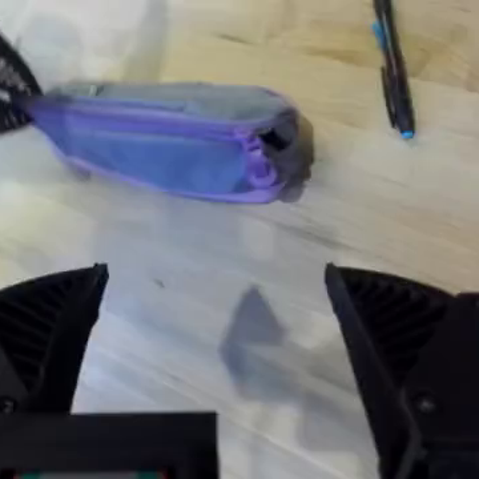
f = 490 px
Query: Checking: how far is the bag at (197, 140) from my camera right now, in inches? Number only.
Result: 12.1
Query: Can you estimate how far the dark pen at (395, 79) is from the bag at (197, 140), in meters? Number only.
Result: 0.157
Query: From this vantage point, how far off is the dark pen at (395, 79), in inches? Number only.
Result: 13.8
